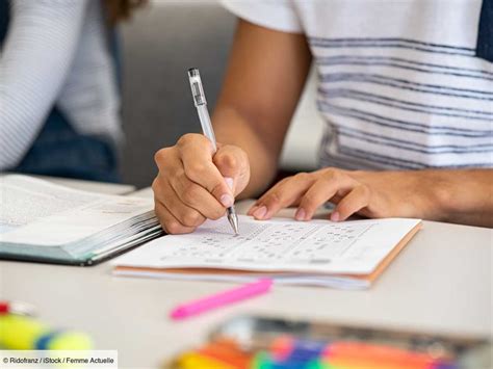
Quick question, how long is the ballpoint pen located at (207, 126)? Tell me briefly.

around 0.15 meters

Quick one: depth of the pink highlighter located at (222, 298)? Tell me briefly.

Depth: 0.89 meters.

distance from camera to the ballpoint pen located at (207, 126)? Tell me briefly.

Maybe 1.10 meters.

